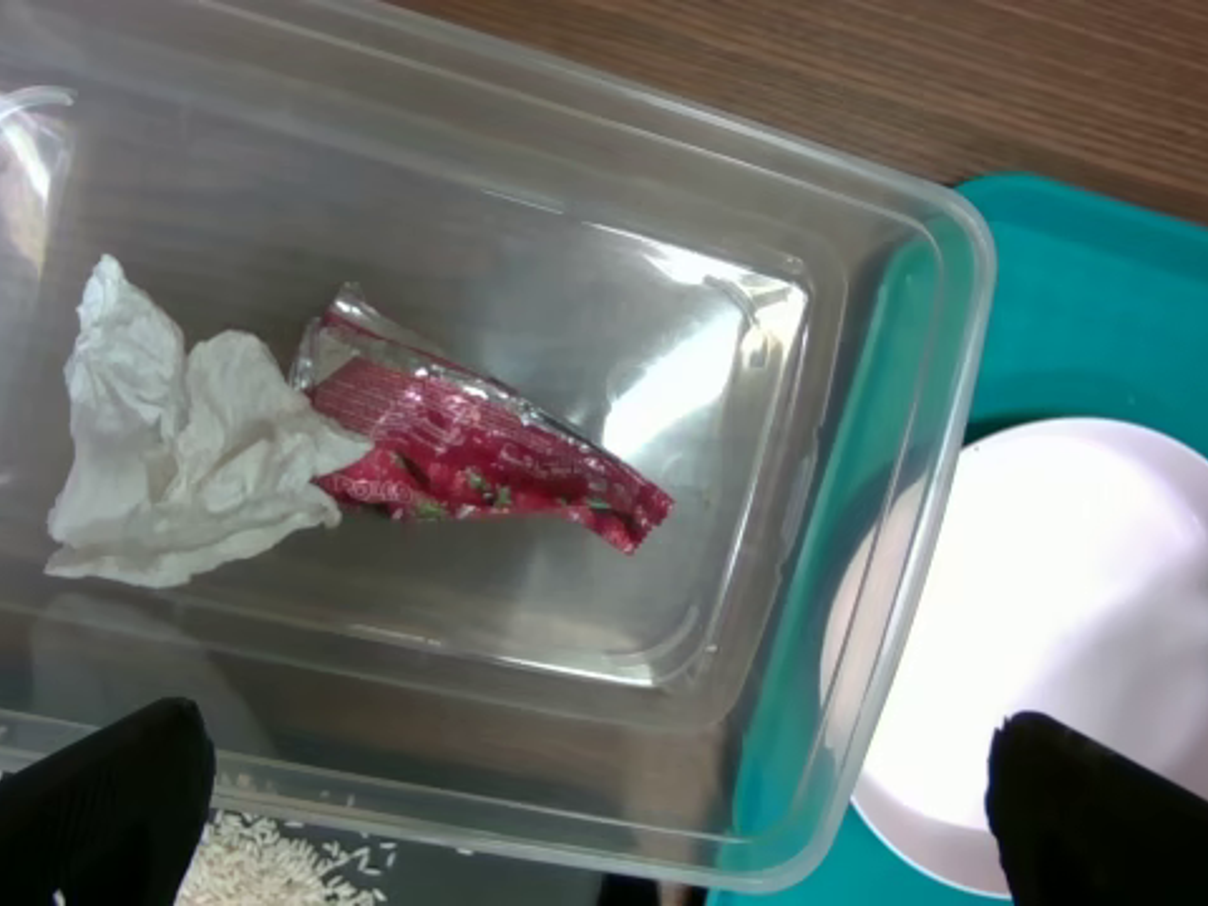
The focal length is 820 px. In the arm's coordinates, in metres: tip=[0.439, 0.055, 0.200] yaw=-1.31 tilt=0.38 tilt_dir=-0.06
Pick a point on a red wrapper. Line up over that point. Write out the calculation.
Red wrapper: pixel (476, 456)
Spot straight below the gripper: (533, 510)
Offset right in the picture ≈ -0.018 m
Offset up in the picture ≈ 0.018 m
Picture right, in the arm's axes = (cos(yaw), sin(yaw)) = (cos(-1.31), sin(-1.31)) = (0.258, -0.966)
Picture up, in the arm's axes = (-sin(yaw), cos(yaw)) = (0.966, 0.258)
Move = offset right * picture right + offset up * picture up = -0.018 * (0.258, -0.966) + 0.018 * (0.966, 0.258) = (0.013, 0.022) m
New position = tip + move = (0.439, 0.055) + (0.013, 0.022) = (0.452, 0.077) m
Length of the move = sqrt(0.013^2 + 0.022^2) = 0.026 m
Lined up already (within 0.02 m)? 0.026 >= 0.02, so no
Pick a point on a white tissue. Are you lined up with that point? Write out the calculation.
White tissue: pixel (207, 444)
Spot straight below the gripper: (533, 510)
Offset right in the picture ≈ -0.096 m
Offset up in the picture ≈ 0.023 m
Picture right, in the arm's axes = (cos(yaw), sin(yaw)) = (cos(-1.31), sin(-1.31)) = (0.258, -0.966)
Picture up, in the arm's axes = (-sin(yaw), cos(yaw)) = (0.966, 0.258)
Move = offset right * picture right + offset up * picture up = -0.096 * (0.258, -0.966) + 0.023 * (0.966, 0.258) = (-0.003, 0.099) m
New position = tip + move = (0.439, 0.055) + (-0.003, 0.099) = (0.436, 0.154) m
Length of the move = sqrt((-0.003)^2 + 0.099^2) = 0.099 m
Lined up (within 0.02 m)? 0.099 >= 0.02, so no
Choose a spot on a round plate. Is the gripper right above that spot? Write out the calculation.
Round plate: pixel (1101, 617)
Spot straight below the gripper: (533, 510)
Offset right in the picture ≈ 0.224 m
Offset up in the picture ≈ -0.049 m
Picture right, in the arm's axes = (cos(yaw), sin(yaw)) = (cos(-1.31), sin(-1.31)) = (0.258, -0.966)
Picture up, in the arm's axes = (-sin(yaw), cos(yaw)) = (0.966, 0.258)
Move = offset right * picture right + offset up * picture up = 0.224 * (0.258, -0.966) + (-0.049) * (0.966, 0.258) = (0.010, -0.229) m
New position = tip + move = (0.439, 0.055) + (0.010, -0.229) = (0.449, -0.174) m
Length of the move = sqrt(0.010^2 + (-0.229)^2) = 0.229 m
Lined up (within 0.02 m)? 0.229 >= 0.02, so no
